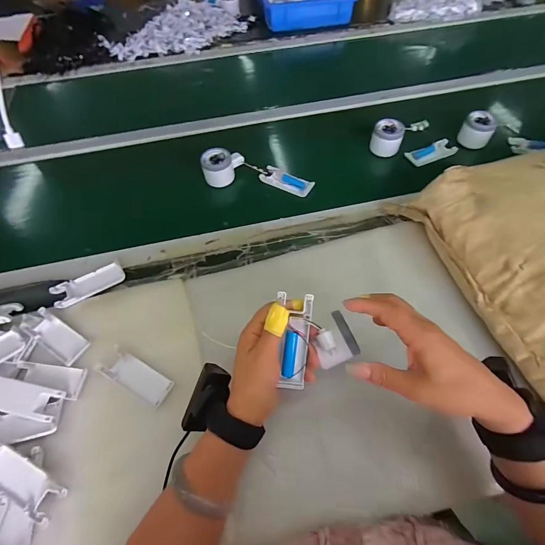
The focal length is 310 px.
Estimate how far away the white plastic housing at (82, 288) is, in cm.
49.6
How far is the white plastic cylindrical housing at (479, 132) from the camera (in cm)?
64.4
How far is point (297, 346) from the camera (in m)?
0.336
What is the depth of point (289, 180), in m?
0.602
